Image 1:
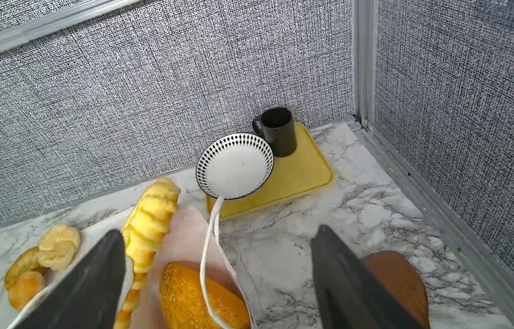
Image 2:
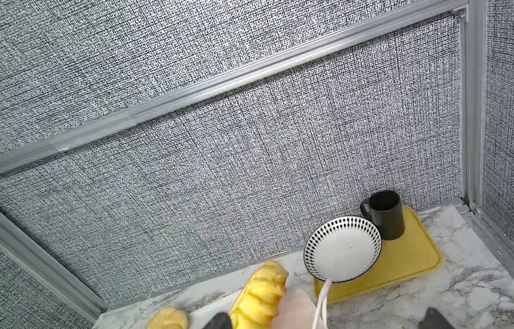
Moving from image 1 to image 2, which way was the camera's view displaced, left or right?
Left
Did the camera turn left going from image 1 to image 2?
Yes
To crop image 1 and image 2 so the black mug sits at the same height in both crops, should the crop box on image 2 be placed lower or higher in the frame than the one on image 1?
Lower
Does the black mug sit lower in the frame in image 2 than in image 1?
Yes
